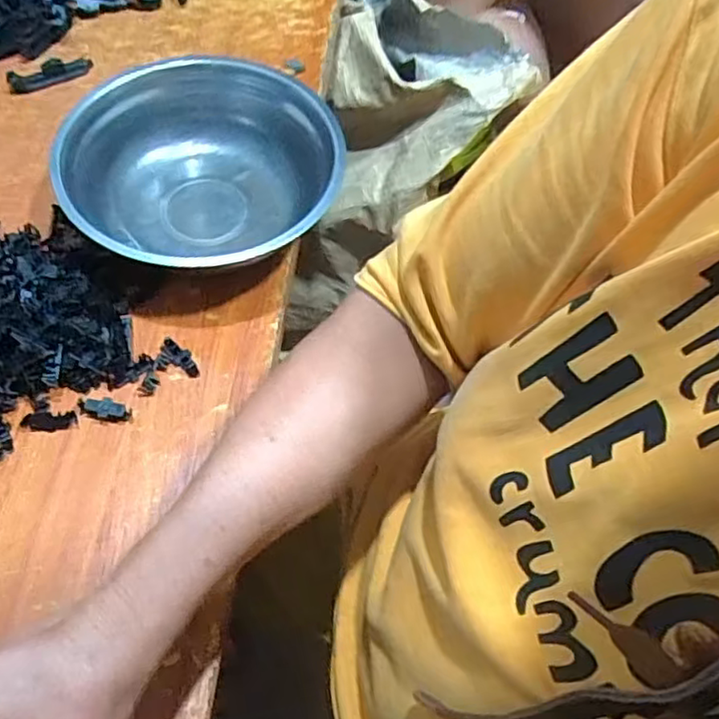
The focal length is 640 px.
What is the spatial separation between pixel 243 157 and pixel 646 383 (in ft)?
1.317

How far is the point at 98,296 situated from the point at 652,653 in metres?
0.388

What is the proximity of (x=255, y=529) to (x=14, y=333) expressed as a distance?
0.732ft

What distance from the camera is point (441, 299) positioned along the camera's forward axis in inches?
12.56

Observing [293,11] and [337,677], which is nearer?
[337,677]

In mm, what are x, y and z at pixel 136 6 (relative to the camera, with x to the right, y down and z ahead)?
(-229, -352, 648)

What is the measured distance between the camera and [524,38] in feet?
2.413

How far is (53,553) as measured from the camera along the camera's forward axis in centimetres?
35.3

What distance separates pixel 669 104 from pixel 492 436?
130mm

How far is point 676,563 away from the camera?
0.713 feet

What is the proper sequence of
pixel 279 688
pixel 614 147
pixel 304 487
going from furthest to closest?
pixel 279 688 → pixel 304 487 → pixel 614 147

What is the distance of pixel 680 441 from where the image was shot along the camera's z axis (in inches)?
8.26

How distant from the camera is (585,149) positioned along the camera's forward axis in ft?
0.835

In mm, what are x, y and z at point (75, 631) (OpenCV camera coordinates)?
(-121, 116, 250)

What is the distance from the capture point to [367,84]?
0.759 metres

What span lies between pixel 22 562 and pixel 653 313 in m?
0.344

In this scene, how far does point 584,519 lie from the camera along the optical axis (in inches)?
9.21

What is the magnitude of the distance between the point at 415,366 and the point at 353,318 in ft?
0.133

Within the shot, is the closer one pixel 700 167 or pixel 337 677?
pixel 700 167

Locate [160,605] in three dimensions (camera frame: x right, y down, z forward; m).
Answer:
(-0.088, 0.109, 0.264)

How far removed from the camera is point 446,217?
315 mm

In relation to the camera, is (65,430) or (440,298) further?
(65,430)

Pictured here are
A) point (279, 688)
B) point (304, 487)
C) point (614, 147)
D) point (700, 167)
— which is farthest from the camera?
point (279, 688)
